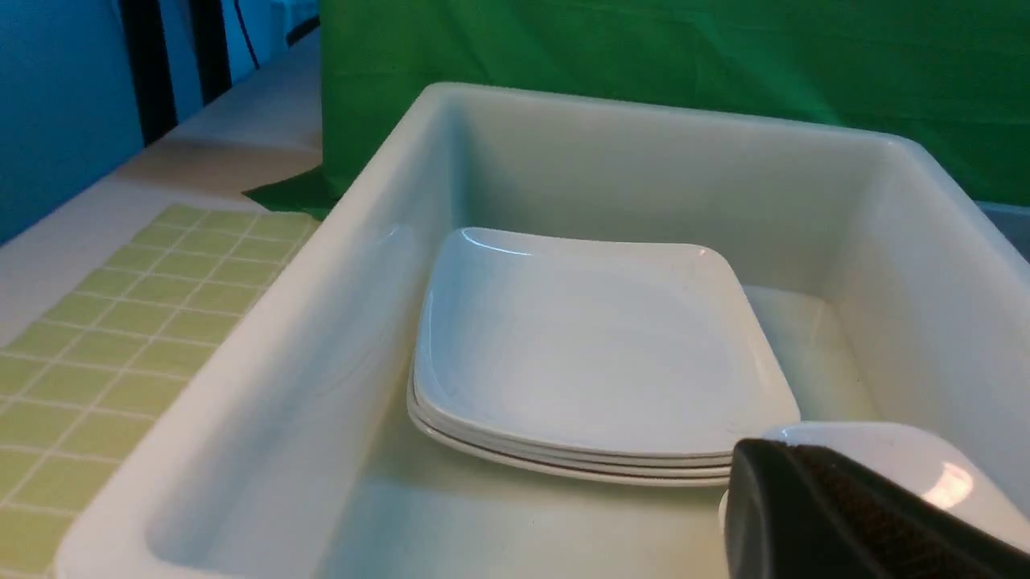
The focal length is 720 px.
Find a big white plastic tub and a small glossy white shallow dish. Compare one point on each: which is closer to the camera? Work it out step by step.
Big white plastic tub: pixel (284, 481), depth ≈ 31.6 cm
Small glossy white shallow dish: pixel (595, 352), depth ≈ 50.0 cm
Compare the depths: 31.6 < 50.0
Closer: big white plastic tub
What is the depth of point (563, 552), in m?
0.387
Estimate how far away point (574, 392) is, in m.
0.466
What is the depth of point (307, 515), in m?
0.350
